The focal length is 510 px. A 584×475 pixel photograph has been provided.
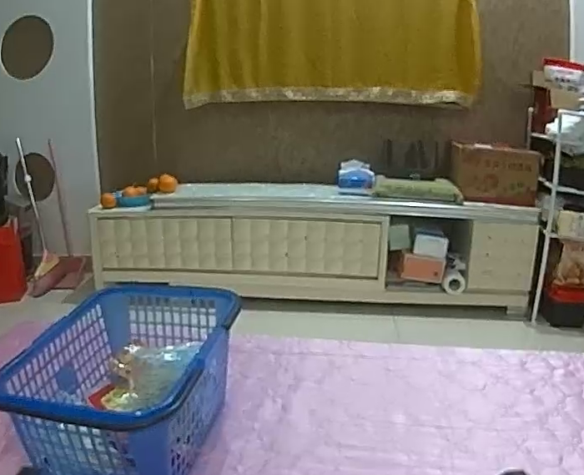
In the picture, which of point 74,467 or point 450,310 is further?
point 450,310

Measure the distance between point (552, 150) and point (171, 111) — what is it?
4.844 ft

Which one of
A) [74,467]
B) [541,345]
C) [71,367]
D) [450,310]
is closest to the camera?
[74,467]

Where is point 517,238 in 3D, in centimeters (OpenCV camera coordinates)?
(80.2, -2.0, 170.4)

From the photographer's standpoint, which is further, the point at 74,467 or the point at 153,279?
the point at 153,279

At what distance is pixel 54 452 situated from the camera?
0.343 m

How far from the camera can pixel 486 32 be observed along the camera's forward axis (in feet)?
6.014

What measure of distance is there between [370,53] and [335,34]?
0.147 m

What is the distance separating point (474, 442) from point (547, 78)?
1.753 meters

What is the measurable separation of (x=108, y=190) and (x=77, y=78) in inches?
20.69

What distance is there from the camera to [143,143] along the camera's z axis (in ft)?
6.852

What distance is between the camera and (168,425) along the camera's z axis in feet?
1.110

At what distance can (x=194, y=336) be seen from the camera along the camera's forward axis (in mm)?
550

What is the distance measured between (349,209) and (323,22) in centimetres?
73.7

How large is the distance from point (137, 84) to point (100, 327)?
1.730m

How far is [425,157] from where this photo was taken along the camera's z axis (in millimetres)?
1957

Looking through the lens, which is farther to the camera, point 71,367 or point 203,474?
point 71,367

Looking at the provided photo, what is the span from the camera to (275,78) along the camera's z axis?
1.893 meters

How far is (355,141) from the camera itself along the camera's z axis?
200.2 centimetres

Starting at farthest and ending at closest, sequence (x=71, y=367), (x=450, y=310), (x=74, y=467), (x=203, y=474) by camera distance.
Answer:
(x=450, y=310), (x=71, y=367), (x=203, y=474), (x=74, y=467)

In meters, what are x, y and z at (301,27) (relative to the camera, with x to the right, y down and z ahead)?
(0.041, -0.805, 1.835)

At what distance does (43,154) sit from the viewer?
206.8 cm

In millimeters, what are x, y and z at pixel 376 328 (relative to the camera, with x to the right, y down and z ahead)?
(282, 297, 1662)
